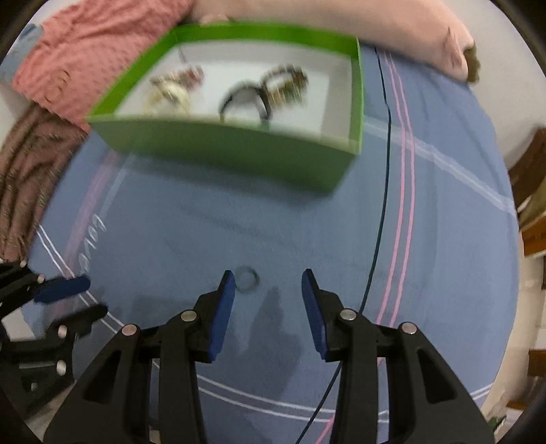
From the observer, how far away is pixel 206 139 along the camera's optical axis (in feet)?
0.488

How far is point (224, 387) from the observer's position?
0.465 ft

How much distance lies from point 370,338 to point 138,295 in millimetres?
195

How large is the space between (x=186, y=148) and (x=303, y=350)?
203 mm

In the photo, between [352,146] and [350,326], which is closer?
[350,326]

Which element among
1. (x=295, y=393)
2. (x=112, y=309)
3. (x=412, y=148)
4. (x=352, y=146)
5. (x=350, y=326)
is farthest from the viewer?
(x=412, y=148)

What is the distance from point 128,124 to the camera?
0.144 metres

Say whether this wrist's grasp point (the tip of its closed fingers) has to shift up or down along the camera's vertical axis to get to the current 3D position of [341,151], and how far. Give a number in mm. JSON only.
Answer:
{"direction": "up", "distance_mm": 81}

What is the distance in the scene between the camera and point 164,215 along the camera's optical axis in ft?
0.613

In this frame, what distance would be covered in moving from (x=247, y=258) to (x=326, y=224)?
0.074 meters

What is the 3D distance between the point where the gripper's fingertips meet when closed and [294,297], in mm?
48

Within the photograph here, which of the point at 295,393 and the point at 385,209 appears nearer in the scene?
the point at 295,393

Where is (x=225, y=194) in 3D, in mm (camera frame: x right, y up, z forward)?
(-41, 27, 191)

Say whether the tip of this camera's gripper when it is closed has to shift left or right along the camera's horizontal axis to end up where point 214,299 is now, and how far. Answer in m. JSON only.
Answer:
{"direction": "left", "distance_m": 0.026}

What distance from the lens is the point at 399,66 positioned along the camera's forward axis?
26.4 cm

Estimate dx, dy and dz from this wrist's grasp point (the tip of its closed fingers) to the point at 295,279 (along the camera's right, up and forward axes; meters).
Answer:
(0.020, -0.010, 0.040)

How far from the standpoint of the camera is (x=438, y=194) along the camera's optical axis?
0.616 feet

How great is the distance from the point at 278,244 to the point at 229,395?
149mm

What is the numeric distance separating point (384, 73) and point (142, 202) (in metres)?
0.406

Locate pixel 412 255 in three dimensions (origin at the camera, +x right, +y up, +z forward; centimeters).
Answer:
(14.0, -3.2, 17.0)

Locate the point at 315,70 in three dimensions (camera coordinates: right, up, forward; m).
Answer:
(0.065, 0.216, 0.237)

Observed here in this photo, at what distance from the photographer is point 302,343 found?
154 mm

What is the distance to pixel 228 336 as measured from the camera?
15.7 cm

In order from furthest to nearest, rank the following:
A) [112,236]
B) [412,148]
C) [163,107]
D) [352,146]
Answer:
1. [163,107]
2. [412,148]
3. [112,236]
4. [352,146]

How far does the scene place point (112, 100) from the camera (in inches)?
6.70

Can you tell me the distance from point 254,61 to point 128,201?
0.852 feet

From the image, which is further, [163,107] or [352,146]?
[163,107]
